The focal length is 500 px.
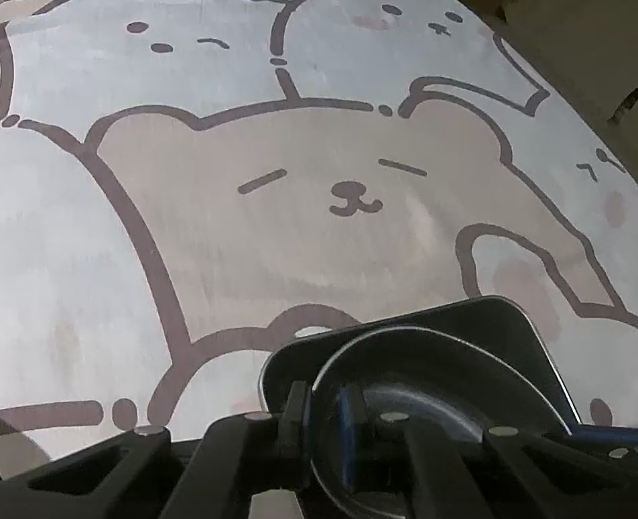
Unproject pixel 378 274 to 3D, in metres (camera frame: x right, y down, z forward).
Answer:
(0.034, 0.009, 0.290)

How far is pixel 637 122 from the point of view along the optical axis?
6.824 feet

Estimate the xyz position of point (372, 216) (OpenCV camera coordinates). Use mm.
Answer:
(34, -27, 317)

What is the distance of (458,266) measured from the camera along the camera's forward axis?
30.8cm

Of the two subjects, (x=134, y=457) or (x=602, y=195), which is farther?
(x=602, y=195)

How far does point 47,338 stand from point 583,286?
1.127ft

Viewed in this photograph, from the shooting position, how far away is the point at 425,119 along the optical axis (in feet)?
1.303

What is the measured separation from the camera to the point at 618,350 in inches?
11.85

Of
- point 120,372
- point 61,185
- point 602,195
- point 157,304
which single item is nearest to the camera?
point 120,372

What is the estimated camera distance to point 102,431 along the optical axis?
20.3 centimetres

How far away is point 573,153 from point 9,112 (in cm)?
48.4

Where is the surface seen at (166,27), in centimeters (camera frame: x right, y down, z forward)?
(-13.6, -20.8, 40.0)

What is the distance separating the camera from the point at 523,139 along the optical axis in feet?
1.376

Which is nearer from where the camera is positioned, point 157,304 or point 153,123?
point 157,304

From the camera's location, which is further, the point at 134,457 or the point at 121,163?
the point at 121,163

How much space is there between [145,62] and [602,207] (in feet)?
1.329

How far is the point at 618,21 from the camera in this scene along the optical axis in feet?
6.593

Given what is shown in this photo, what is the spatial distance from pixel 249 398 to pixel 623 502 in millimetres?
190

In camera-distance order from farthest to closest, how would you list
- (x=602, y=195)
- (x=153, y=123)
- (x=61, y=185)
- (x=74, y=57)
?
(x=602, y=195) > (x=74, y=57) > (x=153, y=123) > (x=61, y=185)

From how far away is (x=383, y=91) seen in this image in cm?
40.7

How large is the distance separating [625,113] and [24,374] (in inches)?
105.94

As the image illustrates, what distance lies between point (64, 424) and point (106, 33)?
33.5 centimetres

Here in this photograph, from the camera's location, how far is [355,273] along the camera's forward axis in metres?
0.287
